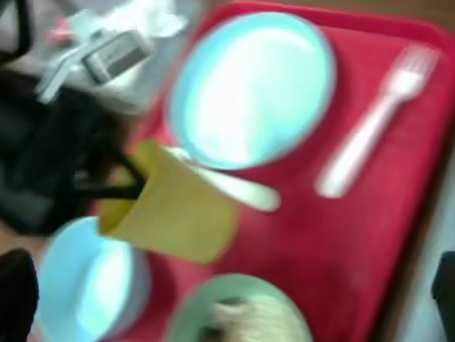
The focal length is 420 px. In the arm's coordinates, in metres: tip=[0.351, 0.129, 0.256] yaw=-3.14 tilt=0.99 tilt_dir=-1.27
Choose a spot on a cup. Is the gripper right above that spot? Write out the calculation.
Cup: at (179, 222)
Where the gripper would land: (386, 322)
Gap right in the picture ≈ -0.129 m
Gap up in the picture ≈ 0.066 m
Picture right, in the arm's axes = (cos(yaw), sin(yaw)) = (cos(-3.14), sin(-3.14)) = (-1.000, -0.002)
Picture up, in the arm's axes = (-sin(yaw), cos(yaw)) = (0.002, -1.000)
Move = gap right · picture right + gap up · picture up = -0.129 · (-1.000, -0.002) + 0.066 · (0.002, -1.000) = (0.129, -0.066) m
Target = tip + move = (0.351, 0.129) + (0.129, -0.066) = (0.480, 0.063) m
Length of the move = √(0.129² + (-0.066)²) = 0.145 m
Lined up (within 0.02 m)? 0.145 ≥ 0.02, so no
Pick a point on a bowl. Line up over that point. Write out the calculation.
Bowl: at (92, 268)
Where the gripper would land: (386, 322)
Gap right in the picture ≈ -0.286 m
Gap up in the picture ≈ 0.053 m
Picture right, in the arm's axes = (cos(yaw), sin(yaw)) = (cos(-3.14), sin(-3.14)) = (-1.000, -0.002)
Picture up, in the arm's axes = (-sin(yaw), cos(yaw)) = (0.002, -1.000)
Move = gap right · picture right + gap up · picture up = -0.286 · (-1.000, -0.002) + 0.053 · (0.002, -1.000) = (0.286, -0.052) m
Target = tip + move = (0.351, 0.129) + (0.286, -0.052) = (0.637, 0.077) m
Length of the move = √(0.286² + (-0.052)²) = 0.291 m
Lined up to begin with (within 0.02 m)? 0.291 ≥ 0.02, so no
